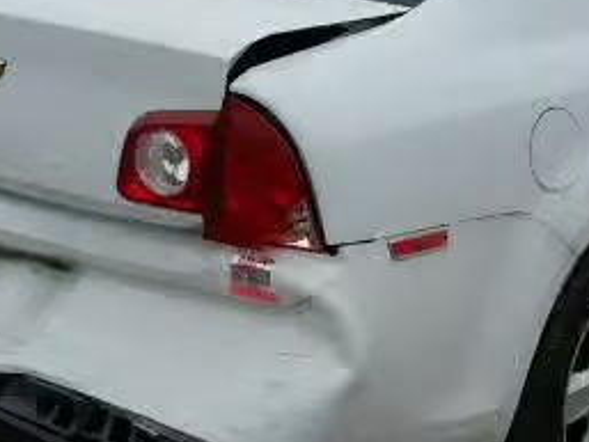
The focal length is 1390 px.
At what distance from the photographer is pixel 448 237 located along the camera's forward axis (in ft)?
8.41

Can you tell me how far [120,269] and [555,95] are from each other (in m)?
0.94

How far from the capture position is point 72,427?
102 inches

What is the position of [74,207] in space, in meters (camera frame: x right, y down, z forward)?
(-0.41, -0.03, 2.66)

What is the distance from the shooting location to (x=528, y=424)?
2.84 meters

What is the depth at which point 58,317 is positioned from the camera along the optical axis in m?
2.65

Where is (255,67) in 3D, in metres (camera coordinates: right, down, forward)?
(-0.07, -0.27, 2.47)

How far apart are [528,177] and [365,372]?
0.55 m

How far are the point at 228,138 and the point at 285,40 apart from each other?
0.24 metres

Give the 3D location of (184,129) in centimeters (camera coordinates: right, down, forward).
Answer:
(-19, -16, 247)

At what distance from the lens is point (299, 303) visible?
7.94 ft

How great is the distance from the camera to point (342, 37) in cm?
259

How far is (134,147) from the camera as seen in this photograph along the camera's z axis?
2.53m

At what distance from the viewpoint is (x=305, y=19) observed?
260cm

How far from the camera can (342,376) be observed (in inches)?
95.9
